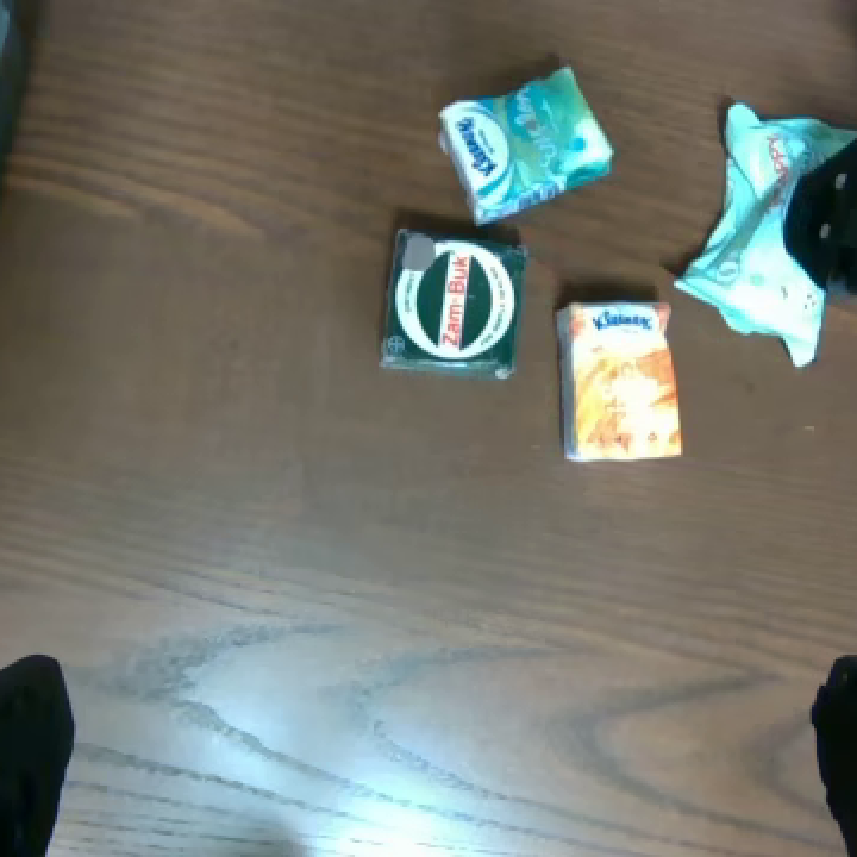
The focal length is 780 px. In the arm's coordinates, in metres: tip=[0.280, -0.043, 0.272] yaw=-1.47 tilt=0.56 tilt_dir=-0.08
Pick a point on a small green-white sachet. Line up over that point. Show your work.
Small green-white sachet: at (765, 232)
Where the gripper would land: (368, 554)
Gap right in the image: about 0.191 m
Gap up in the image: about 0.162 m
Image right, in the arm's axes = (cos(yaw), sin(yaw)) = (cos(-1.47), sin(-1.47)) = (0.101, -0.995)
Image up, in the arm's axes = (-sin(yaw), cos(yaw)) = (0.995, 0.101)
Move = gap right * image right + gap up * image up = 0.191 * (0.101, -0.995) + 0.162 * (0.995, 0.101) = (0.180, -0.174) m
Target = tip + move = (0.280, -0.043) + (0.180, -0.174) = (0.460, -0.217) m
Distance to move = sqrt(0.180^2 + (-0.174)^2) = 0.250 m
Lined up before the move (within 0.02 m)? 0.250 >= 0.02, so no
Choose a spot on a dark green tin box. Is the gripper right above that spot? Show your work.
Dark green tin box: at (455, 303)
Where the gripper would land: (368, 554)
Gap right in the image: about 0.037 m
Gap up in the image: about 0.118 m
Image right, in the arm's axes = (cos(yaw), sin(yaw)) = (cos(-1.47), sin(-1.47)) = (0.101, -0.995)
Image up, in the arm's axes = (-sin(yaw), cos(yaw)) = (0.995, 0.101)
Move = gap right * image right + gap up * image up = 0.037 * (0.101, -0.995) + 0.118 * (0.995, 0.101) = (0.121, -0.025) m
Target = tip + move = (0.280, -0.043) + (0.121, -0.025) = (0.401, -0.068) m
Distance to move = sqrt(0.121^2 + (-0.025)^2) = 0.124 m
Lined up (within 0.02 m)? 0.124 >= 0.02, so no
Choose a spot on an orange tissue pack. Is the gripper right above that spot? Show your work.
Orange tissue pack: at (624, 379)
Where the gripper would land: (368, 554)
Gap right in the image: about 0.114 m
Gap up in the image: about 0.083 m
Image right, in the arm's axes = (cos(yaw), sin(yaw)) = (cos(-1.47), sin(-1.47)) = (0.101, -0.995)
Image up, in the arm's axes = (-sin(yaw), cos(yaw)) = (0.995, 0.101)
Move = gap right * image right + gap up * image up = 0.114 * (0.101, -0.995) + 0.083 * (0.995, 0.101) = (0.094, -0.105) m
Target = tip + move = (0.280, -0.043) + (0.094, -0.105) = (0.374, -0.148) m
Distance to move = sqrt(0.094^2 + (-0.105)^2) = 0.141 m
Lined up (within 0.02 m)? 0.141 >= 0.02, so no
